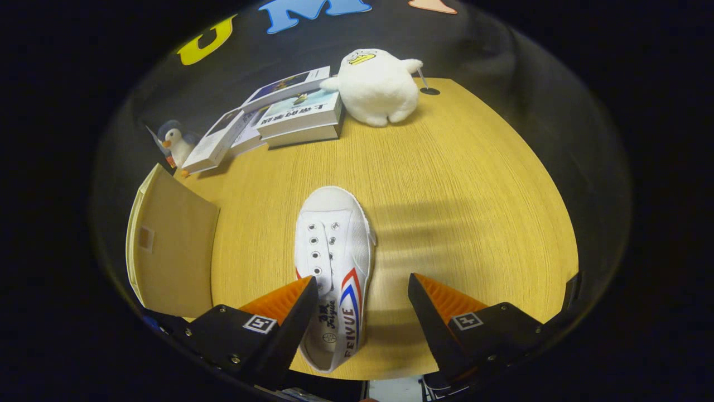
**Question:** How far is the wooden table at x=457, y=184 from where the picture was taken (centimeters)? Answer in a sentence.
**Answer:** It's 23.5 cm away.

**Question:** Please report how much more distance separates the camera from point x=249, y=155 than from point x=289, y=228. Answer in centimeters. Tell me briefly.
**Answer:** Roughly 10.2 cm.

**Question:** I need to know: is point x=396, y=214 over 11 cm from the camera? Reply YES or NO.
**Answer:** YES

**Question:** What depth would a depth sensor at the camera report for the white plush duck at x=376, y=86 (centimeters)? Tell me briefly.
**Answer:** 24.0 cm or so.

**Question:** Depth to point x=314, y=248, please. Answer in centimeters. Tell me briefly.
**Answer:** Somewhere near 17.6 cm.

**Question:** In the actual world, point x=314, y=248 is how far from the white plush duck at x=376, y=86 (centimeters)? Tell me briefly.
**Answer:** Close to 29.4 cm.

**Question:** How far off is point x=249, y=155 from the wooden table at x=457, y=184 (centimeters)? Tell me briefly.
**Answer:** 43.5 cm or so.

**Question:** What's the depth of point x=328, y=99 in this frame (centimeters)? Tell me briefly.
**Answer:** Somewhere near 28.3 cm.

